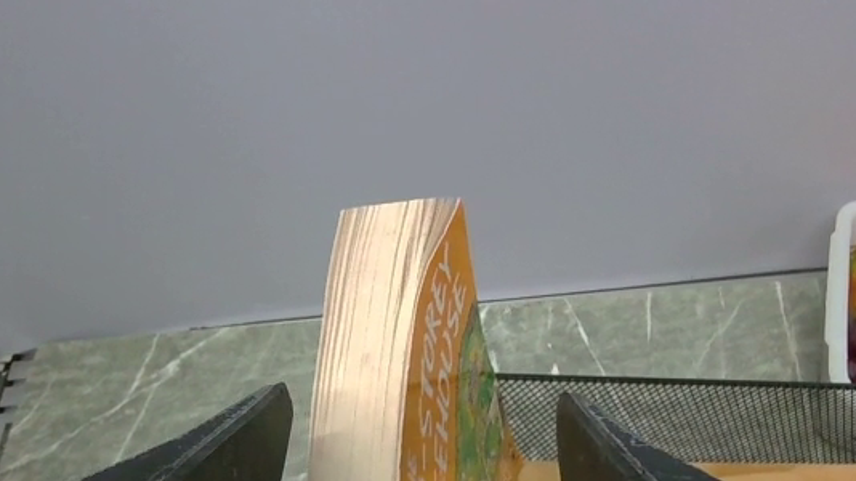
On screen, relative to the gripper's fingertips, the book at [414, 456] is lower.
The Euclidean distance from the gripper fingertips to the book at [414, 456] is 24 mm.
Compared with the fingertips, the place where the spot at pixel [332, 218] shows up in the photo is higher.
